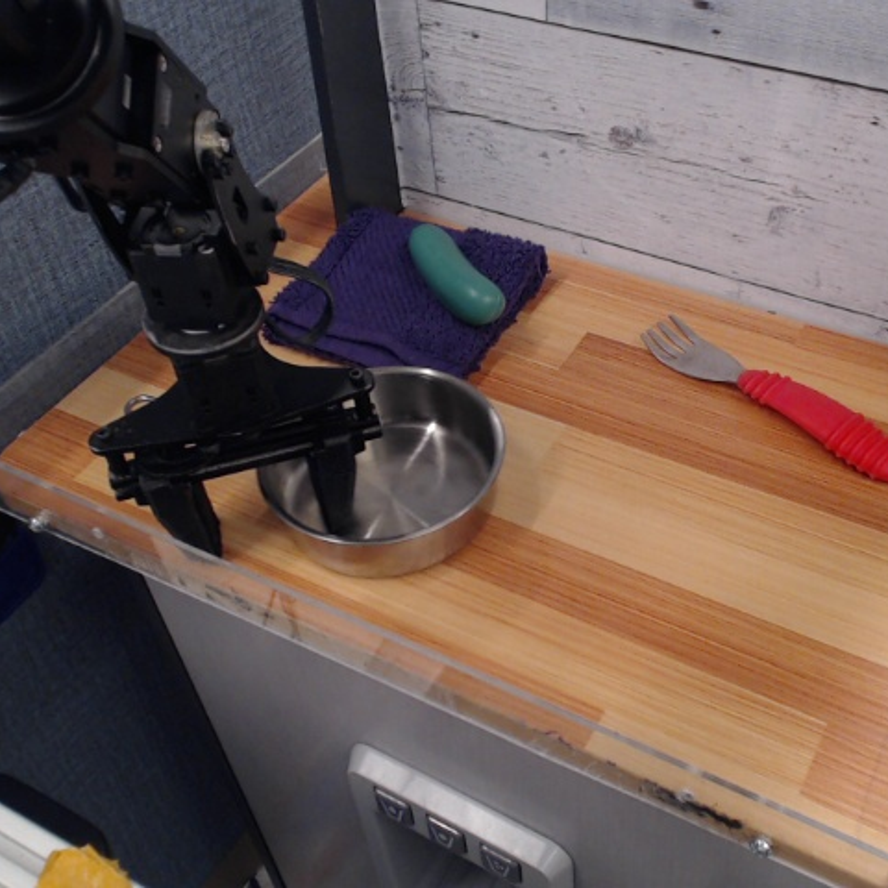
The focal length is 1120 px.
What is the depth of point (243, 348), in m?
0.384
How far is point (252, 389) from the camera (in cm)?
39.6
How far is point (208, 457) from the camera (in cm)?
42.3
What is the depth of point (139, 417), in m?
0.414
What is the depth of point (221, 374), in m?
0.388
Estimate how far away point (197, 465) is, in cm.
42.0
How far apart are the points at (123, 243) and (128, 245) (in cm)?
1.0
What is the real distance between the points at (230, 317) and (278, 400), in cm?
5.4
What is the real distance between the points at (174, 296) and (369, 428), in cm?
9.6
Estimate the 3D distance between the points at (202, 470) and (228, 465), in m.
0.010
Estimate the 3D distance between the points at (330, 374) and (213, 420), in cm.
4.8
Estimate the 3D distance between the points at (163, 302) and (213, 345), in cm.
2.1
